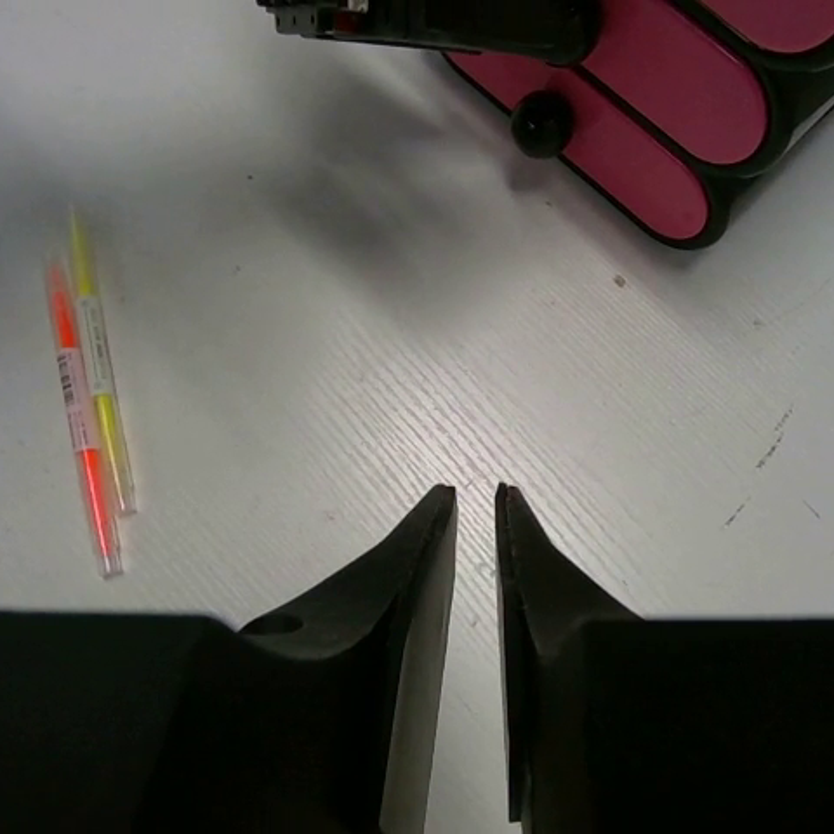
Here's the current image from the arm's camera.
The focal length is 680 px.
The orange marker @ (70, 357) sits twenty-five centimetres from the gripper's fingertips.
